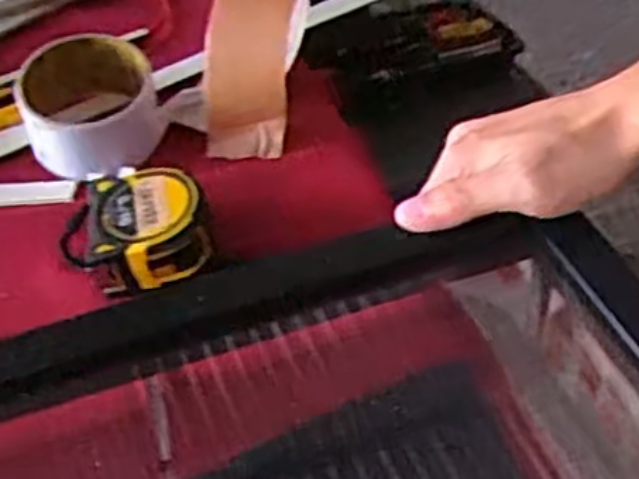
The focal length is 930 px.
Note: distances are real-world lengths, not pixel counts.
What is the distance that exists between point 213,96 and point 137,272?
136 millimetres

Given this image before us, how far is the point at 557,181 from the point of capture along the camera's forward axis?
1.382 ft

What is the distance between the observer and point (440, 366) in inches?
18.76

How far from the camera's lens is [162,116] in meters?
0.570

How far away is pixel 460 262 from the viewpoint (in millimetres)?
465

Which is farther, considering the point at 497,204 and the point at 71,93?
the point at 71,93

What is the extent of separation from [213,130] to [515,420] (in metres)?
0.252

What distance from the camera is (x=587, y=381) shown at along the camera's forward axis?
48.5 centimetres

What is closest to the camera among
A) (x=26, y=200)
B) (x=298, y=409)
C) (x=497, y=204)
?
(x=497, y=204)

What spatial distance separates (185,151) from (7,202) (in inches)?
4.46

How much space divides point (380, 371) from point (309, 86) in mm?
225

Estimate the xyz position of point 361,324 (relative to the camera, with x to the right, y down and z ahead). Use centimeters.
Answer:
(2.1, 4.3, 46.4)

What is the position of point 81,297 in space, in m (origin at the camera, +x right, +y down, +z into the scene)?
(-0.129, 0.032, 0.501)

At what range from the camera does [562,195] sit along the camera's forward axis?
1.386 feet

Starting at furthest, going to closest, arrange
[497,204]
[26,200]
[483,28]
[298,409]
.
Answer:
[483,28], [26,200], [298,409], [497,204]

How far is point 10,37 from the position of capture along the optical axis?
698 millimetres

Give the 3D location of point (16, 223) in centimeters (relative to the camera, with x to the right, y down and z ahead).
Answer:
(-18.2, -1.0, 55.6)

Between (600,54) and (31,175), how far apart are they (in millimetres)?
1609

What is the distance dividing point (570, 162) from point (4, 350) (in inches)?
10.62

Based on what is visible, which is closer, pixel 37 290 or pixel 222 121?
pixel 37 290

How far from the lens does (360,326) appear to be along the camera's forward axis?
1.521 ft

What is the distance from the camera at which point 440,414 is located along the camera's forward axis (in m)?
0.477

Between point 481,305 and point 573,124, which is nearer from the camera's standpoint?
point 573,124
